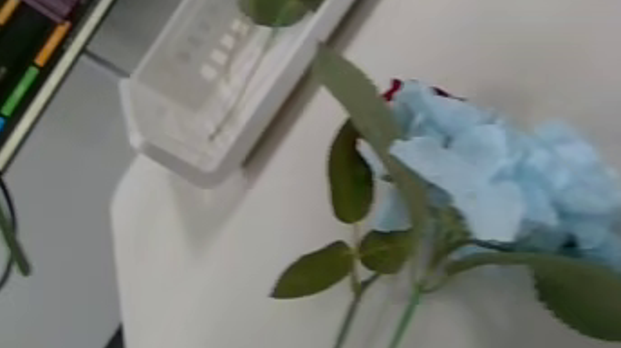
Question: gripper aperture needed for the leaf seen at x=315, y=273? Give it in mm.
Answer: I'd put it at 26 millimeters.

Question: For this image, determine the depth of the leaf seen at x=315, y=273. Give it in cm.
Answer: 46.4 centimeters from the camera.

